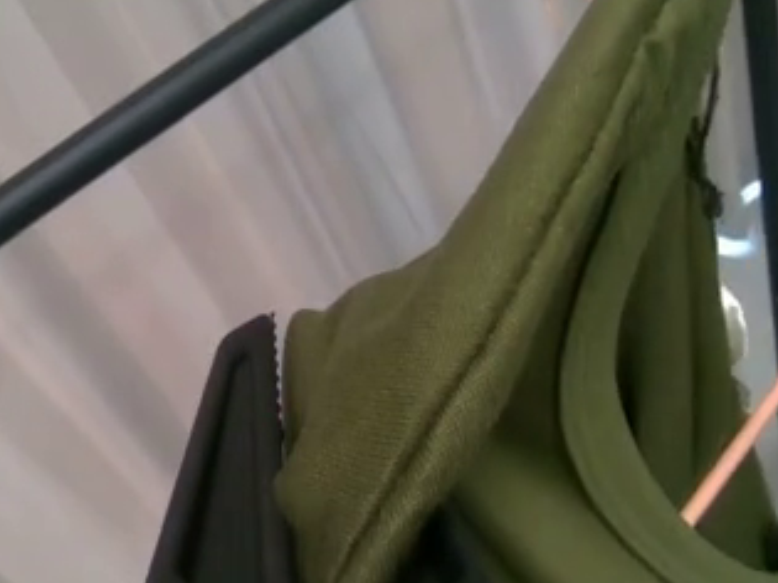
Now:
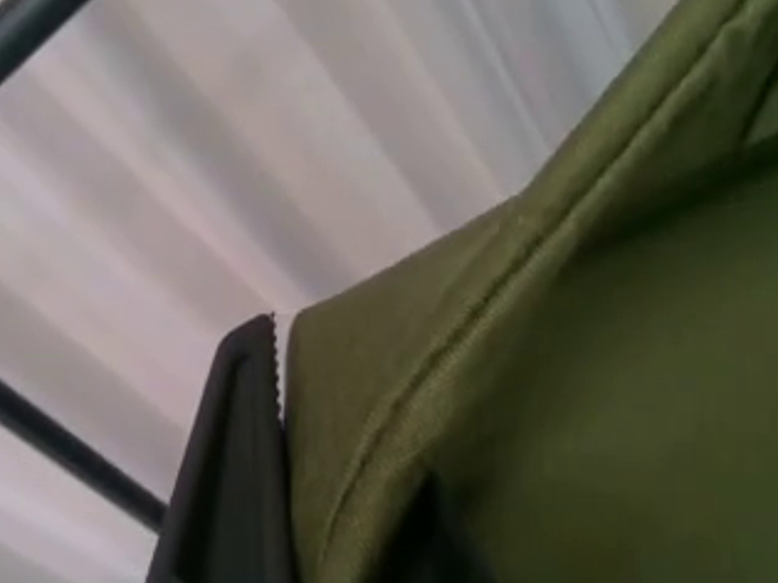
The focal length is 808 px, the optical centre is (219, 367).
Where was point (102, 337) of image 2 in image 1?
out of view
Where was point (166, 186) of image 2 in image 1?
[35, 364]
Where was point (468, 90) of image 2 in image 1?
[317, 295]
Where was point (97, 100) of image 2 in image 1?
out of view
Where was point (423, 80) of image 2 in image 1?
[278, 284]
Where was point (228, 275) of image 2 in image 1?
[90, 451]
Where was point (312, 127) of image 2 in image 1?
[177, 318]
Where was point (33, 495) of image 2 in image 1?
out of view
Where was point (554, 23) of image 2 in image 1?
[390, 245]
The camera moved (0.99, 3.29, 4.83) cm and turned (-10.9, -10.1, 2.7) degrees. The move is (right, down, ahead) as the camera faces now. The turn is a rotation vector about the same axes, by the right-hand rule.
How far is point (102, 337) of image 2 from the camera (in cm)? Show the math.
Same point in image 1: out of view, so can't triangulate
Depth by eye ~ 124.5 cm
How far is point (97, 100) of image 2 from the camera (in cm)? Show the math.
Same point in image 1: out of view, so can't triangulate
Depth by eye ~ 103.0 cm
